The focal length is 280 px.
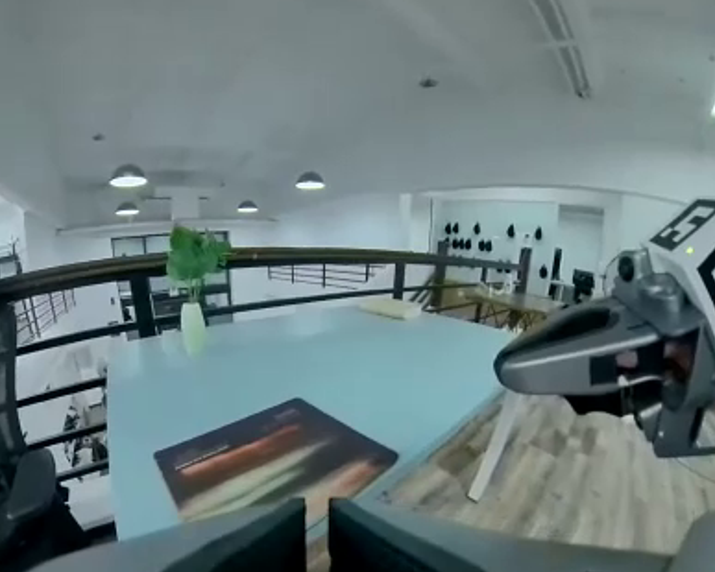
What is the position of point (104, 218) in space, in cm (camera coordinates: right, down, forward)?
(-522.7, -179.5, 463.7)

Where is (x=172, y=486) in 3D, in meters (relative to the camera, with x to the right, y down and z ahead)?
(-0.186, 0.196, 0.193)

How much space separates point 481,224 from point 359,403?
618.2cm

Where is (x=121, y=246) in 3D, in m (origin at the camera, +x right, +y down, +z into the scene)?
(-5.137, -1.194, 5.022)

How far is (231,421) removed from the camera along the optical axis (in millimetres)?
324

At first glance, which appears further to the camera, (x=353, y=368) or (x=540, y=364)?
(x=353, y=368)

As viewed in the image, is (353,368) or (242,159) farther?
(242,159)

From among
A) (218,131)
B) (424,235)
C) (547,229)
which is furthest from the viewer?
(424,235)

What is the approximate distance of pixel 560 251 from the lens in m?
4.886

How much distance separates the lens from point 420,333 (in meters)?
0.866

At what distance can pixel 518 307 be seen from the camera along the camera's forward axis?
6.323 feet

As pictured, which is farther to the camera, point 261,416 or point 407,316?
point 407,316

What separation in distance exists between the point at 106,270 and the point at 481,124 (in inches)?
178.44

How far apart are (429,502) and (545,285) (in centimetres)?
531.4

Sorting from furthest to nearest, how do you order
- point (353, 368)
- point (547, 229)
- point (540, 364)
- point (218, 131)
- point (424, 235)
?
point (424, 235)
point (547, 229)
point (218, 131)
point (353, 368)
point (540, 364)

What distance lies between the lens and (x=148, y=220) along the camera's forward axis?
5.376 meters

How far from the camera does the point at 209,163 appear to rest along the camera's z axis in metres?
4.955

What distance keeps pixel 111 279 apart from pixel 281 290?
618.2cm

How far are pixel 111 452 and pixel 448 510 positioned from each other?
122.1 cm

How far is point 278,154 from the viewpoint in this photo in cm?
526.6

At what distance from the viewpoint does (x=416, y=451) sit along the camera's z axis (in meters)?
0.300

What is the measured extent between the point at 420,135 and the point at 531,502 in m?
4.638

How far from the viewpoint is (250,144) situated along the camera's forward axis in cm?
469.9
